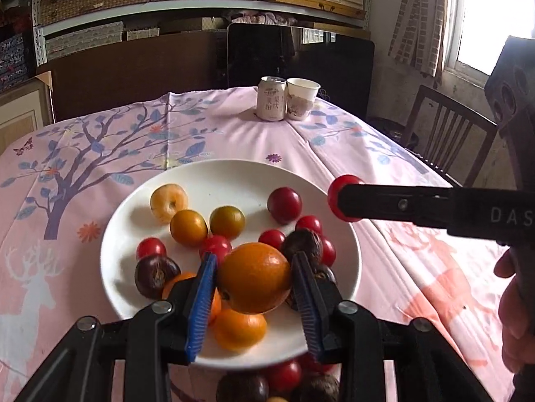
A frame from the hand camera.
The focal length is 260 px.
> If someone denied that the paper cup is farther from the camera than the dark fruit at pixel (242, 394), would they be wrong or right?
Wrong
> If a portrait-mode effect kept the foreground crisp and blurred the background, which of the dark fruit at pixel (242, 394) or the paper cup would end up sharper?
The dark fruit
